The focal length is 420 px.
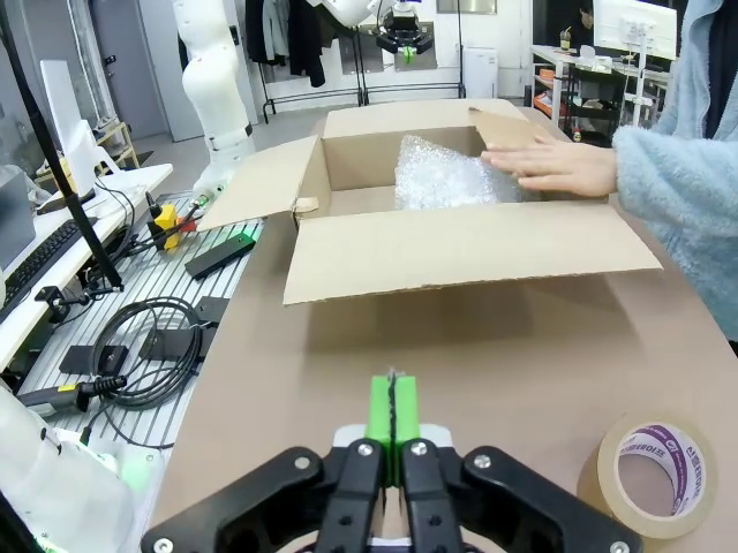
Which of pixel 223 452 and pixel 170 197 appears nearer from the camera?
pixel 223 452

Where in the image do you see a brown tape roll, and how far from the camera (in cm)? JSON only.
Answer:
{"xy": [652, 472], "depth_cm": 26.3}

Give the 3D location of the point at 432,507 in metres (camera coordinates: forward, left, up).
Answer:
(0.081, -0.014, -0.048)

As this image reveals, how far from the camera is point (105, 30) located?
11.735ft

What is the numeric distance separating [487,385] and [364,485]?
0.971 ft

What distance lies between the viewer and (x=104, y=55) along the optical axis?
3.792m

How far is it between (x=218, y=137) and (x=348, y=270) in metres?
0.673

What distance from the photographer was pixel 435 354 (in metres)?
0.397

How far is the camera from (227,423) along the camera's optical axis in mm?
356

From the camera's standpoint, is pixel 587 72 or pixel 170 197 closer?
pixel 170 197

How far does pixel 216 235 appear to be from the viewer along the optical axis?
902mm

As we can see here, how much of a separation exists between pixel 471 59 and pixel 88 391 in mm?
3981

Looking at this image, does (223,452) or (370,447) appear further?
(223,452)

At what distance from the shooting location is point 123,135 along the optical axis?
3103mm

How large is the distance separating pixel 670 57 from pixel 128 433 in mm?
3645

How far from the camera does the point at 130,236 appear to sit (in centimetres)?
83.8

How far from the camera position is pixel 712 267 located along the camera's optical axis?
469mm

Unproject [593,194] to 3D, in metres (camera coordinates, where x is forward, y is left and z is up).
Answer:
(0.400, -0.246, 0.102)
